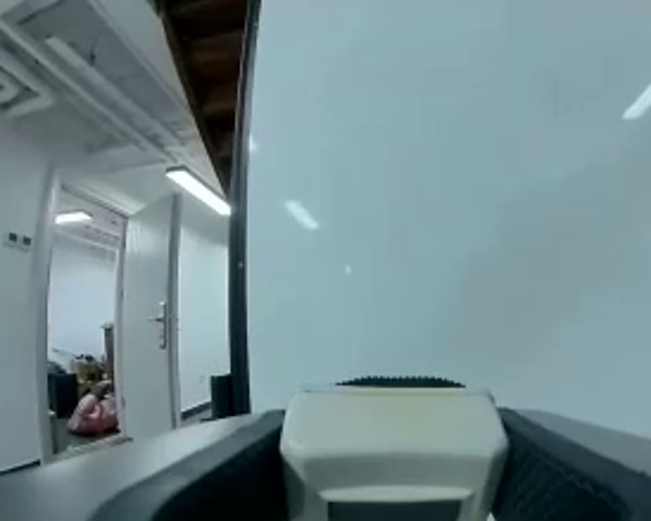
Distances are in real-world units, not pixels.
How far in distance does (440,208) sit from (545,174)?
5.16 inches

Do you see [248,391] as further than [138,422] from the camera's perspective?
No

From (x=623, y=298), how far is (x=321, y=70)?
1.488 ft

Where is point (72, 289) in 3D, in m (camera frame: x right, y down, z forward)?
(-2.814, 0.328, 3.686)

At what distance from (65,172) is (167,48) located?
1.362 meters

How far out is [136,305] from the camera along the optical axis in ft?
9.529

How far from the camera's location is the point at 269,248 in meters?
0.393

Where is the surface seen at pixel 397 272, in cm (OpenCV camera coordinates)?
(7.4, 1.3, 36.2)

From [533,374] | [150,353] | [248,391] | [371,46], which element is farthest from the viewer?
[150,353]

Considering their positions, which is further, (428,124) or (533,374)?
(428,124)

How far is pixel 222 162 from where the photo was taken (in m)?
2.173

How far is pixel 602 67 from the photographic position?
35.6 cm

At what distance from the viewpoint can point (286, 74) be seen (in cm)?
43.4

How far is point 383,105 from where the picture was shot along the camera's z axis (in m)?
0.400

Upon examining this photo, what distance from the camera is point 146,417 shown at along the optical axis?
2701 mm

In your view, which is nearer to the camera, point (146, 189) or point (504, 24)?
point (504, 24)

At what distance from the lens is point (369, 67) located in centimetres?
41.4

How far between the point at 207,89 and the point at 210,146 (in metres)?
0.329

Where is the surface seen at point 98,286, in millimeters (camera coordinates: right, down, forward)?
(-2704, 320, 4040)

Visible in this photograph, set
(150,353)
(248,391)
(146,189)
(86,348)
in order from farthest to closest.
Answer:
(86,348) → (146,189) → (150,353) → (248,391)

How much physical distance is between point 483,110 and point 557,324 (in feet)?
0.855

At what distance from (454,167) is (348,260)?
157 mm

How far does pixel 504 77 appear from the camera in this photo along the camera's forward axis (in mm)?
379
